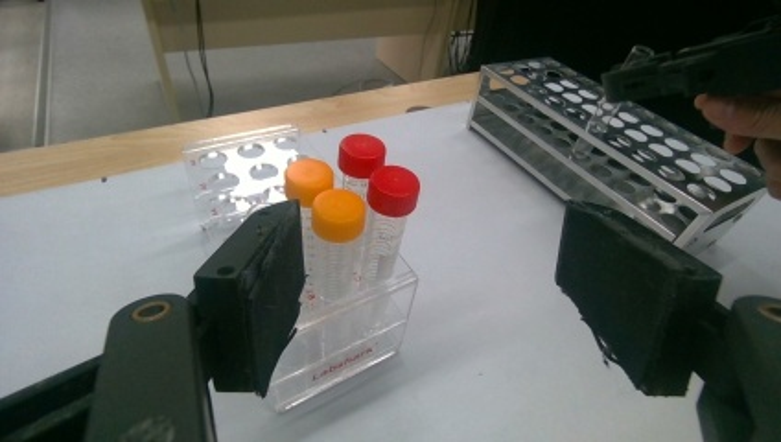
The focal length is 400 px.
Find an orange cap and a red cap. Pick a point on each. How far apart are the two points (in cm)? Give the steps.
Orange cap: pixel (338, 207), depth ≈ 15.4 cm
Red cap: pixel (395, 185), depth ≈ 15.8 cm
Difference across the image ≈ 2.4 cm
Depth difference = 15.8 - 15.4 = 0.4 cm
Straight-line distance = √(difference across the image² + depth difference²) = √(2.4² + 0.4²) = 2.4 cm
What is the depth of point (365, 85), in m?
2.036
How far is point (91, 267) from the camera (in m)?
0.264
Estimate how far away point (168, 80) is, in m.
1.411
